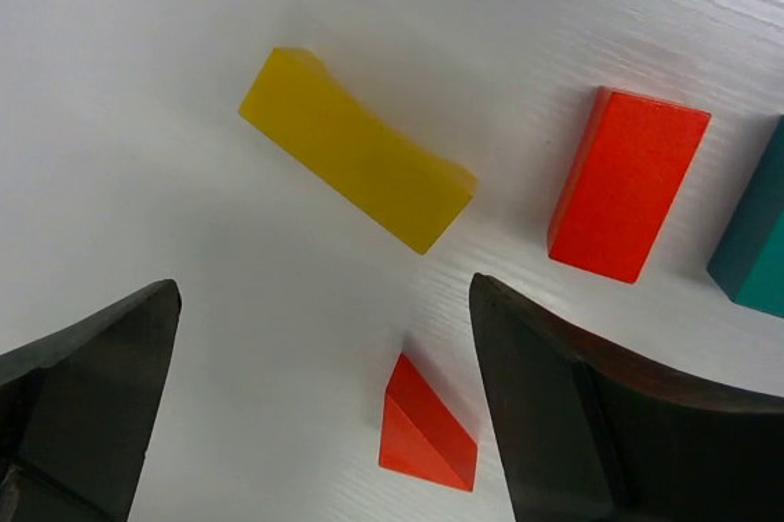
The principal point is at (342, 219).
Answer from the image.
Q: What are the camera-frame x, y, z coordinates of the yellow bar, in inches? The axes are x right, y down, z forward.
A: (0.8, -0.3, 6.5)
